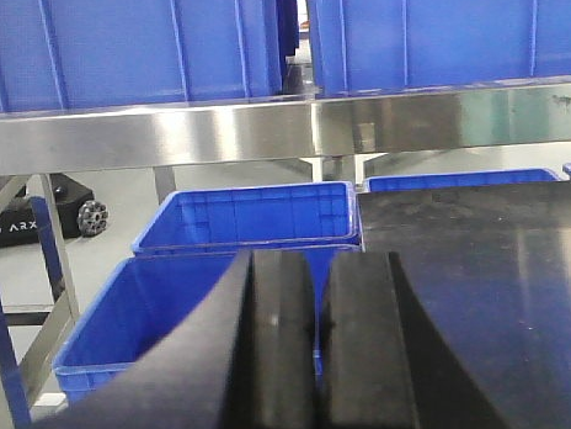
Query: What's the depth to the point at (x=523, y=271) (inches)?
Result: about 17.7 inches
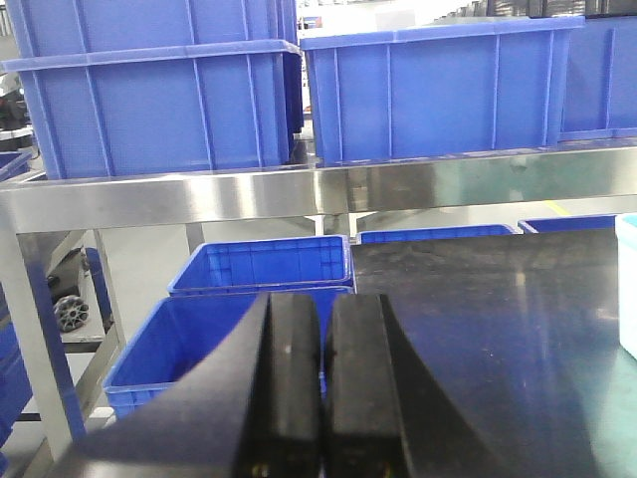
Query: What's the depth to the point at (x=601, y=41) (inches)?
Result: about 27.7 inches
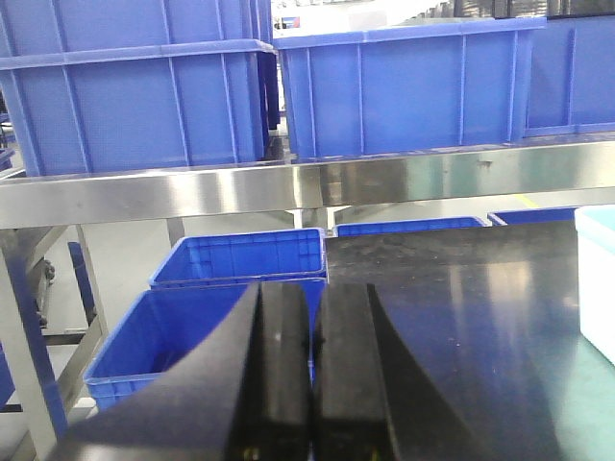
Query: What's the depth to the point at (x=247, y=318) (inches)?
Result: about 3.9 inches
